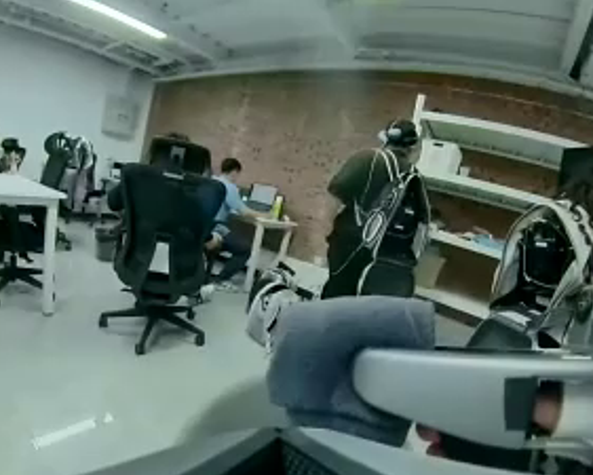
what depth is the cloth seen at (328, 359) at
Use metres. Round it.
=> 0.15 m
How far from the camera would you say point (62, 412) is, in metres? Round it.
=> 0.94 m
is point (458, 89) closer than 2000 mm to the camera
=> No
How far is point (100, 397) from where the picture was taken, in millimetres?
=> 1108 mm
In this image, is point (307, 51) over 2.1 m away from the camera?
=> Yes
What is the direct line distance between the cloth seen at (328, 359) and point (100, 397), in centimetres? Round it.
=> 143 cm
